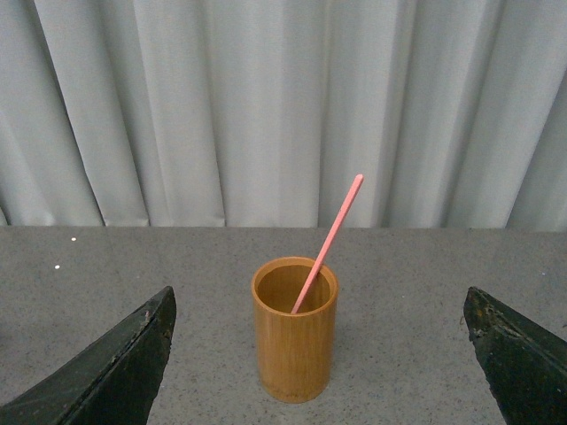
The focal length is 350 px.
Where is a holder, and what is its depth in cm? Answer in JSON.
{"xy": [294, 355], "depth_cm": 31.8}
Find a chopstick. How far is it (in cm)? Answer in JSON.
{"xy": [328, 243], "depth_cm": 33.8}
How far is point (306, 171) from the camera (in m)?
0.591
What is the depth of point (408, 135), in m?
0.612
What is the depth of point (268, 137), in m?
0.560
